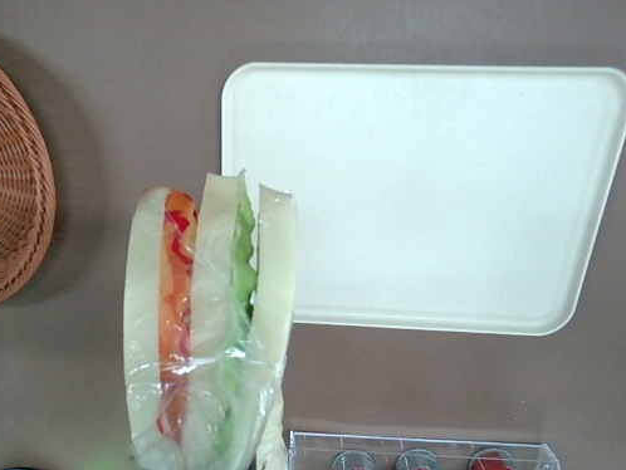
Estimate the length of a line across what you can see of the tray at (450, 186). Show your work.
Real size ≈ 26.9 cm
Edges: (424, 328), (428, 67)
Size in the image = √((428 - 424)² + (328 - 67)²) = 261 px
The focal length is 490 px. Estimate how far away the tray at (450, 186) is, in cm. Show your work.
Distance from the camera = focal length × real size / size in the image = 490 × 26.9 / 261 = 50.5 cm
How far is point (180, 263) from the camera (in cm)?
14.6
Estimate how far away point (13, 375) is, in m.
0.63
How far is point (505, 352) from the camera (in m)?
0.55
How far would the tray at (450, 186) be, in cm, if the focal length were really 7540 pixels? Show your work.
Distance from the camera = focal length × real size / size in the image = 7540 × 26.9 / 261 = 777.1 cm
